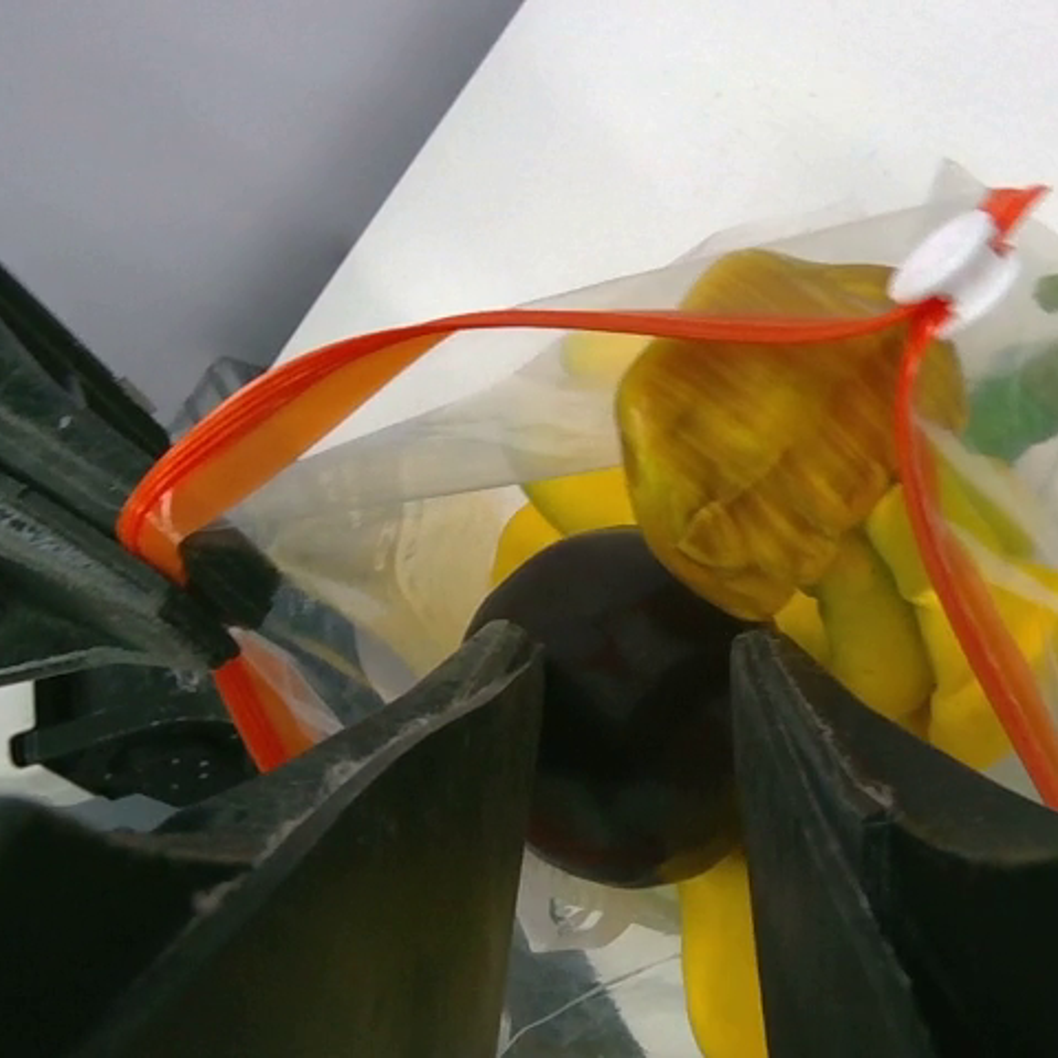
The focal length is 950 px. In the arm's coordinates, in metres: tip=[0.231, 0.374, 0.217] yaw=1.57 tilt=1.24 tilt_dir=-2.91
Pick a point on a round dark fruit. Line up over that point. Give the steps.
Round dark fruit: pixel (633, 825)
Going straight down, the gripper lands at: (633, 641)
Gap right in the picture: about 0.002 m
Gap up in the picture: about -0.027 m
Picture right, in the arm's axes = (cos(yaw), sin(yaw)) = (cos(1.57), sin(1.57)) = (0.001, 1.000)
Picture up, in the arm's axes = (-sin(yaw), cos(yaw)) = (-1.000, 0.001)
Move = gap right * picture right + gap up * picture up = 0.002 * (0.001, 1.000) + (-0.027) * (-1.000, 0.001) = (0.027, 0.002) m
Goal = tip + move = (0.231, 0.374) + (0.027, 0.002) = (0.258, 0.376) m
Length of the move = sqrt(0.027^2 + 0.002^2) = 0.027 m
Lined up to begin with (within 0.02 m)? 0.027 >= 0.02, so no
